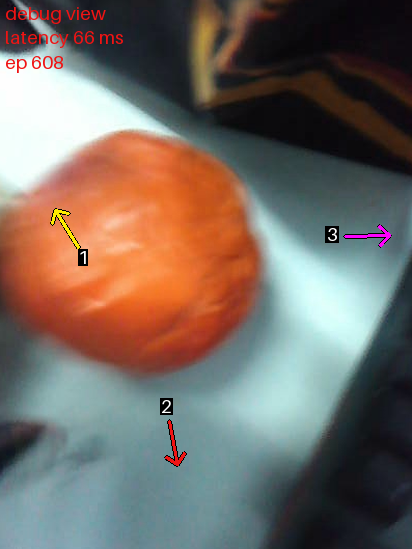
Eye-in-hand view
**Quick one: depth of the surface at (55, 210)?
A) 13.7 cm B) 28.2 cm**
A

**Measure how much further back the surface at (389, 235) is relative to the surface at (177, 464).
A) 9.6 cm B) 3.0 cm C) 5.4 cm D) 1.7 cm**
C

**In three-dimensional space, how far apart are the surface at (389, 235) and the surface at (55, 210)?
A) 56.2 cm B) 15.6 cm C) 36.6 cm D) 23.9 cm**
B

